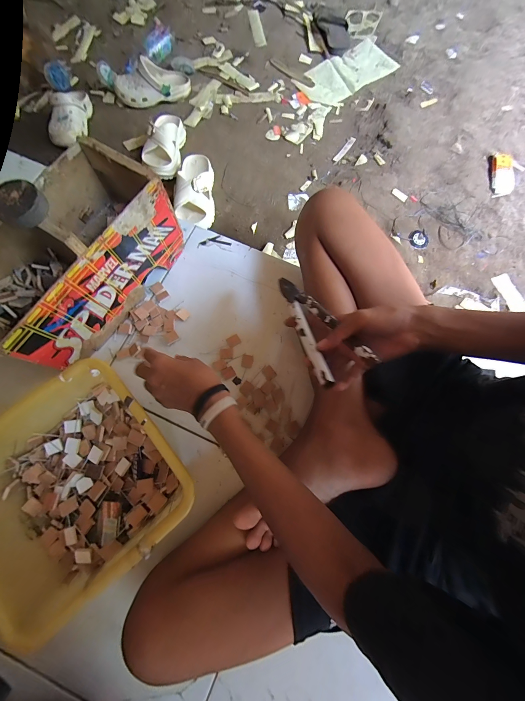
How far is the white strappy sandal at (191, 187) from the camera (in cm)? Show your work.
Opposite edges: (197, 154), (197, 226)
Physical size ≈ 19.5 cm
Apparent size = 226 - 154 = 72 px
Focal length ≈ 270 px
Depth = focal length * physical size / apparent size = 270 * 19.5 / 72 = 73.1 cm
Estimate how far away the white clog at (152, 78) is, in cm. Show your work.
Opposite edges: (114, 82), (190, 82)
Physical size ≈ 25.2 cm
Apparent size = 190 - 114 = 76 px
Depth = focal length * physical size / apparent size = 270 * 25.2 / 76 = 89.5 cm
